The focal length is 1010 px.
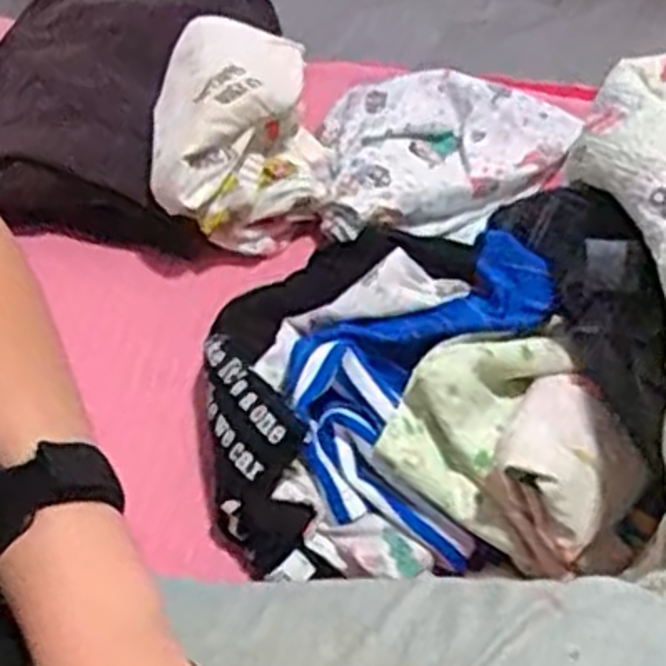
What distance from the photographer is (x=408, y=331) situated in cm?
69.4

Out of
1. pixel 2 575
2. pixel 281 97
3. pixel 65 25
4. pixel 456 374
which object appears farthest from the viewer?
pixel 65 25

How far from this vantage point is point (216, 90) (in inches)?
31.02

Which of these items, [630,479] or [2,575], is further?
[630,479]

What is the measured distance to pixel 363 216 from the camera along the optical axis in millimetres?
818

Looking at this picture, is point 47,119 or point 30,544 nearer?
point 30,544

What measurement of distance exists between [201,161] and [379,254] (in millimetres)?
155

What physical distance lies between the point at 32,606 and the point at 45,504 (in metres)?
0.038

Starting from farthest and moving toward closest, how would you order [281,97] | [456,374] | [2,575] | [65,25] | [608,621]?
1. [65,25]
2. [281,97]
3. [456,374]
4. [608,621]
5. [2,575]

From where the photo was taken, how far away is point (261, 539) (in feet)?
2.109

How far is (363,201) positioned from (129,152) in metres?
0.193

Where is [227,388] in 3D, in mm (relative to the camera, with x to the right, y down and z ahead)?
(-70, 37, 669)

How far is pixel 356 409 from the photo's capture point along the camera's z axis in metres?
0.678

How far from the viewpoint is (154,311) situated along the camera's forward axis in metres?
0.853

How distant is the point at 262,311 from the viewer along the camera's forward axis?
0.752 meters

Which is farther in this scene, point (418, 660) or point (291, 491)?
point (291, 491)

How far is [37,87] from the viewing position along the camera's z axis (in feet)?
2.821

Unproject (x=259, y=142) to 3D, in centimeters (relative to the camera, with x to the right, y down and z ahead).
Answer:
(-5.9, -15.4, 81.9)

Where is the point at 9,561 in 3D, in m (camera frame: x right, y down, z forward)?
(-0.123, 0.087, 0.377)

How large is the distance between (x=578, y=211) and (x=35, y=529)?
1.557 feet

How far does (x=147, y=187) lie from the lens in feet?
2.621

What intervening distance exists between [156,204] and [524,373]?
31.9 centimetres

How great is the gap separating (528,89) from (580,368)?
406 mm
